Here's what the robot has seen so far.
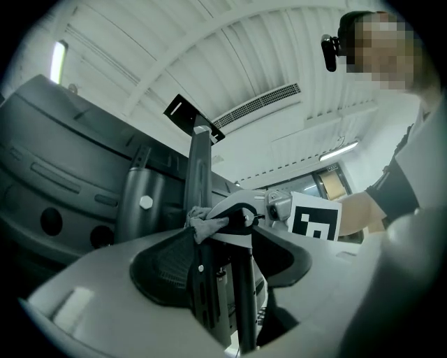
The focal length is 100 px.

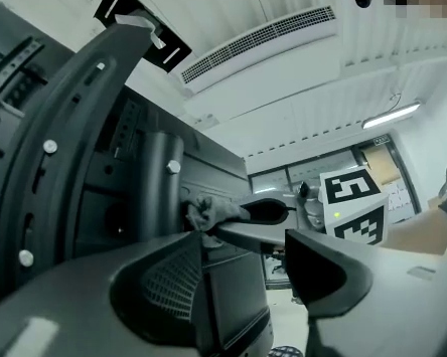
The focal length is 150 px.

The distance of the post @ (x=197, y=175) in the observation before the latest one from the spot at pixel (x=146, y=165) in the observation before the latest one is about 14 cm.
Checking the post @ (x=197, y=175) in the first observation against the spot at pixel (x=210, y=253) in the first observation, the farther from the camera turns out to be the post @ (x=197, y=175) in the first observation.
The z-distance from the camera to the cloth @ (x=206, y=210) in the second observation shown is 17 cm.
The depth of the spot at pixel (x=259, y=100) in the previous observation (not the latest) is 104 cm.
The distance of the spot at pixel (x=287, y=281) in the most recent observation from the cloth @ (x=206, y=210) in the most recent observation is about 360 cm.
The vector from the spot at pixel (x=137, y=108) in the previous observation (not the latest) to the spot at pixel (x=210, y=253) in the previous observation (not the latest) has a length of 188 cm.
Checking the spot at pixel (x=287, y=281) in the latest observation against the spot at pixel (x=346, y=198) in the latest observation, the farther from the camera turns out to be the spot at pixel (x=287, y=281) in the latest observation.
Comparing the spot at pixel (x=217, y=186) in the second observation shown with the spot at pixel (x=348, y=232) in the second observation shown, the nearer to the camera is the spot at pixel (x=348, y=232) in the second observation shown.
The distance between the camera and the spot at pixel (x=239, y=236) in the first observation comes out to 15 cm.
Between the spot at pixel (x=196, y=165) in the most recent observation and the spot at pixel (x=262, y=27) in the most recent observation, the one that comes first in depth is the spot at pixel (x=196, y=165) in the most recent observation.
